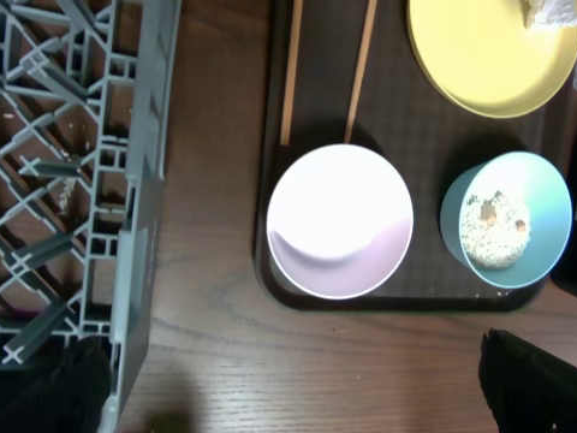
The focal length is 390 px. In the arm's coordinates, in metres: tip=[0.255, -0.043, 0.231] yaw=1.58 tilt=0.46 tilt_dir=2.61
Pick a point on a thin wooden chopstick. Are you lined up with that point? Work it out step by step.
Thin wooden chopstick: pixel (352, 100)
Where the gripper would land: (215, 239)
Error right in the picture ≈ 0.118 m
Error up in the picture ≈ 0.121 m
Picture right, in the arm's axes = (cos(yaw), sin(yaw)) = (cos(1.58), sin(1.58)) = (-0.009, 1.000)
Picture up, in the arm's axes = (-sin(yaw), cos(yaw)) = (-1.000, -0.009)
Move = error right × picture right + error up × picture up = 0.118 × (-0.009, 1.000) + 0.121 × (-1.000, -0.009) = (-0.122, 0.117) m
Target = tip + move = (0.255, -0.043) + (-0.122, 0.117) = (0.133, 0.074) m
Distance to move = √((-0.122)² + 0.117²) = 0.169 m
Lined up (within 0.02 m)? 0.169 ≥ 0.02, so no
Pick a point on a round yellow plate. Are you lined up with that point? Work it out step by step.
Round yellow plate: pixel (497, 65)
Where the gripper would land: (215, 239)
Error right in the picture ≈ 0.266 m
Error up in the picture ≈ 0.164 m
Picture right, in the arm's axes = (cos(yaw), sin(yaw)) = (cos(1.58), sin(1.58)) = (-0.009, 1.000)
Picture up, in the arm's axes = (-sin(yaw), cos(yaw)) = (-1.000, -0.009)
Move = error right × picture right + error up × picture up = 0.266 × (-0.009, 1.000) + 0.164 × (-1.000, -0.009) = (-0.166, 0.265) m
Target = tip + move = (0.255, -0.043) + (-0.166, 0.265) = (0.089, 0.222) m
Distance to move = √((-0.166)² + 0.265²) = 0.313 m
Lined up (within 0.02 m)? 0.313 ≥ 0.02, so no
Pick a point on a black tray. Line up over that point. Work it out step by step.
Black tray: pixel (435, 138)
Where the gripper would land: (215, 239)
Error right in the picture ≈ 0.203 m
Error up in the picture ≈ 0.091 m
Picture right, in the arm's axes = (cos(yaw), sin(yaw)) = (cos(1.58), sin(1.58)) = (-0.009, 1.000)
Picture up, in the arm's axes = (-sin(yaw), cos(yaw)) = (-1.000, -0.009)
Move = error right × picture right + error up × picture up = 0.203 × (-0.009, 1.000) + 0.091 × (-1.000, -0.009) = (-0.093, 0.202) m
Target = tip + move = (0.255, -0.043) + (-0.093, 0.202) = (0.162, 0.159) m
Distance to move = √((-0.093)² + 0.202²) = 0.222 m
Lined up to begin with (within 0.02 m)? 0.222 ≥ 0.02, so no
